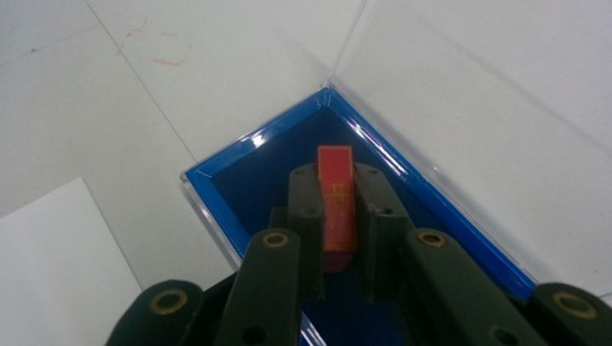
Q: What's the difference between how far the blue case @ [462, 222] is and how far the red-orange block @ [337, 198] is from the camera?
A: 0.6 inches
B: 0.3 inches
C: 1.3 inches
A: C
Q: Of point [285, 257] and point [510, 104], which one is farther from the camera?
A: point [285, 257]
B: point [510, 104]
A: B
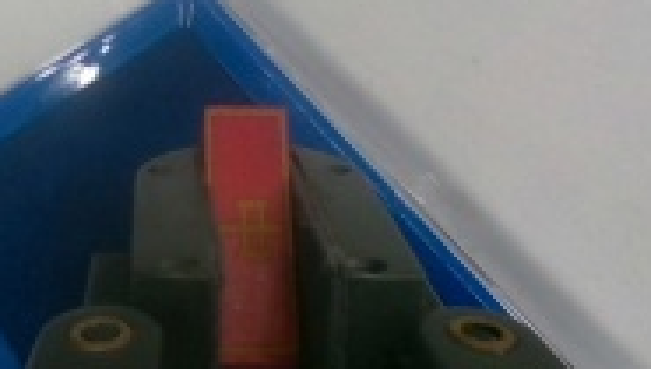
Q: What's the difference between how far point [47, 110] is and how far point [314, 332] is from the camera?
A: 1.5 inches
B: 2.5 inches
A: B
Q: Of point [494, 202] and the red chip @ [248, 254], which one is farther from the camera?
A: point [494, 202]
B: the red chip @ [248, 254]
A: A
